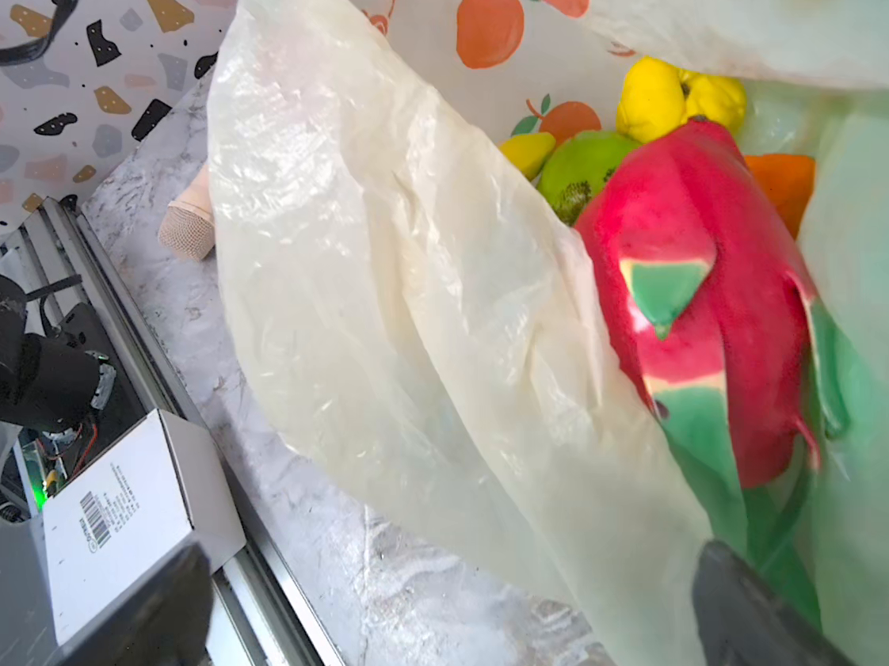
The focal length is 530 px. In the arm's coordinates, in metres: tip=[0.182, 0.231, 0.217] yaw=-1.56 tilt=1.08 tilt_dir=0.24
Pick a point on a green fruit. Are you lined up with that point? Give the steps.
Green fruit: at (584, 161)
Spot straight below the gripper: (609, 605)
Error right in the image ≈ 0.027 m (measured in the arm's xy plane; from this camera angle, the point appears left of the landing spot)
Error up in the image ≈ 0.189 m
Image right, in the arm's axes = (cos(yaw), sin(yaw)) = (cos(-1.56), sin(-1.56)) = (0.011, -1.000)
Image up, in the arm's axes = (-sin(yaw), cos(yaw)) = (1.000, 0.011)
Move = error right · image right + error up · image up = 0.027 · (0.011, -1.000) + 0.189 · (1.000, 0.011) = (0.189, -0.025) m
New position = tip + move = (0.182, 0.231) + (0.189, -0.025) = (0.371, 0.206) m
Length of the move = √(0.189² + (-0.025)²) = 0.191 m
Lined up (within 0.02 m)? 0.191 ≥ 0.02, so no
